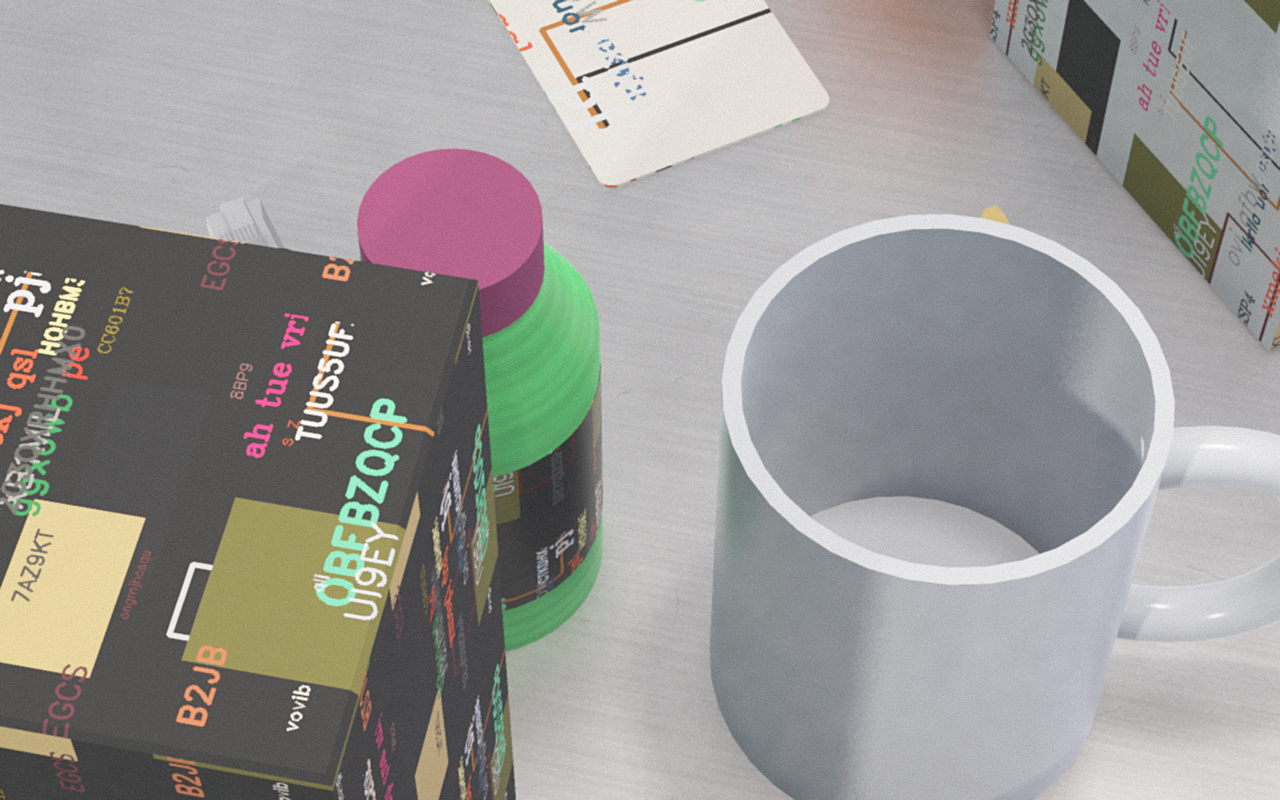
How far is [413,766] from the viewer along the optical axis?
32.5 cm

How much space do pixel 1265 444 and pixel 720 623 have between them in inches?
3.94

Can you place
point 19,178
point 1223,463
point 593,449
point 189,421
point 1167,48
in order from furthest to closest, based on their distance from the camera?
1. point 19,178
2. point 1167,48
3. point 593,449
4. point 1223,463
5. point 189,421

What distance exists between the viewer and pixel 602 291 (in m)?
0.573

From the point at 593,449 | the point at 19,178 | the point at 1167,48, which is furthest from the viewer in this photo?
the point at 19,178

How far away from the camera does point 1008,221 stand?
583 mm

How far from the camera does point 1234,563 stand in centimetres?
53.6

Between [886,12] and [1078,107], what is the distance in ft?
0.170

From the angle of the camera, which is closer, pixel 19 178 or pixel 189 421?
pixel 189 421

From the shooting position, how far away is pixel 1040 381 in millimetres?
496

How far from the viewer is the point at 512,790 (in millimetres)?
413

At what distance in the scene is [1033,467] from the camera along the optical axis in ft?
1.692

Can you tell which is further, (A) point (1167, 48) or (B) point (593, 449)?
(A) point (1167, 48)

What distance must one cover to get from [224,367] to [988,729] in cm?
20.5

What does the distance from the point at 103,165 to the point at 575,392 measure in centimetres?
16.2

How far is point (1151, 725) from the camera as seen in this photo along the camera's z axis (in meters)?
0.516

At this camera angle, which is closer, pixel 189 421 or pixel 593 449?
pixel 189 421

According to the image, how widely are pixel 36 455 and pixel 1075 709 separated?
0.783ft

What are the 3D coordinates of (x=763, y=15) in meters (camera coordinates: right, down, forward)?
(0.027, -0.084, 0.615)

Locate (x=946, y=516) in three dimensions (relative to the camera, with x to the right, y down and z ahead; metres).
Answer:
(0.058, 0.022, 0.537)

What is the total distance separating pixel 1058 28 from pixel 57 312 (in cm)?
31.8

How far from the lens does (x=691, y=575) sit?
534 mm

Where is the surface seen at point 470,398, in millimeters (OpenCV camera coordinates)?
(-19, 0, 322)
